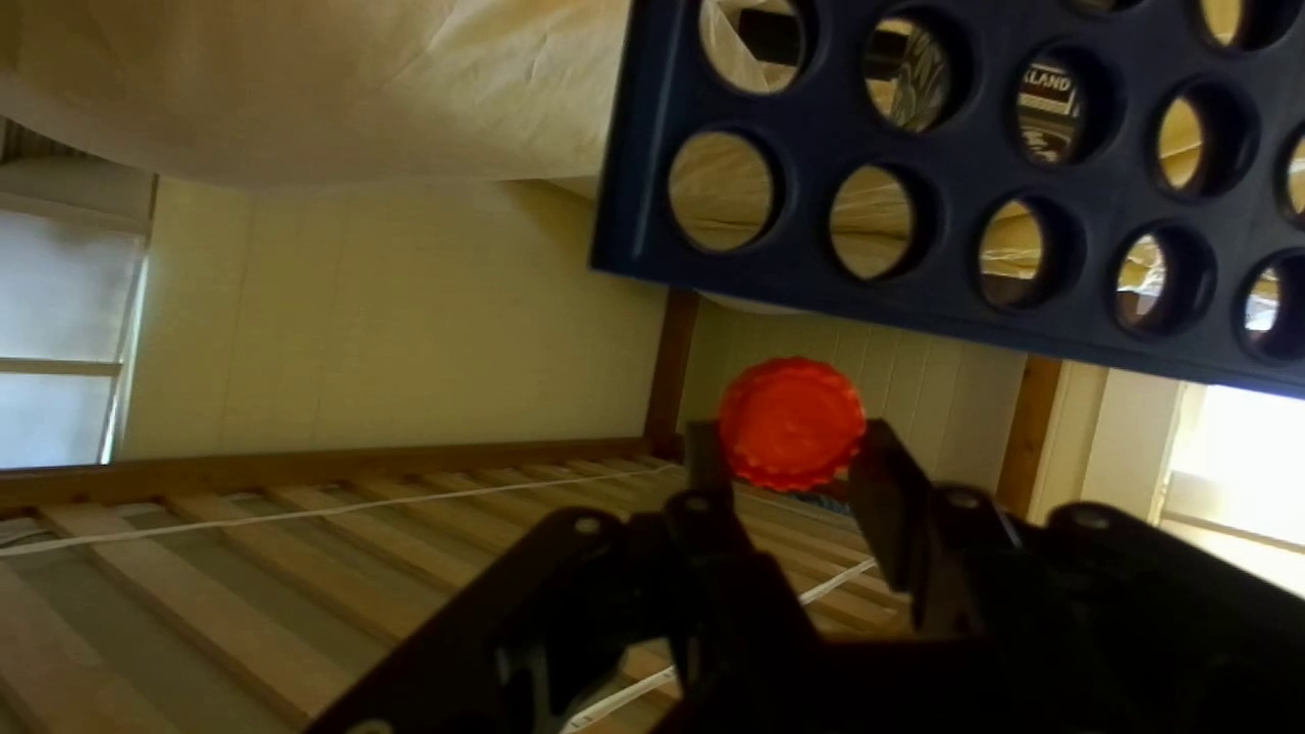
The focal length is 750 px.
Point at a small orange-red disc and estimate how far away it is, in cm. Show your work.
Position in the image: (791, 423)
Edges: (718, 424), (866, 424)
Apparent size = 866 - 718 = 148 px
True size ≈ 3.1 cm
Distance = focal length · true size / apparent size = 750 · 3.1 / 148 = 15.7 cm
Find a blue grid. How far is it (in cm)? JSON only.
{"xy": [959, 152], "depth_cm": 15.8}
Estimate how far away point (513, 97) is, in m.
0.46
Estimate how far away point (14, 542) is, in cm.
87.8
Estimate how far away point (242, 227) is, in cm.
125.4
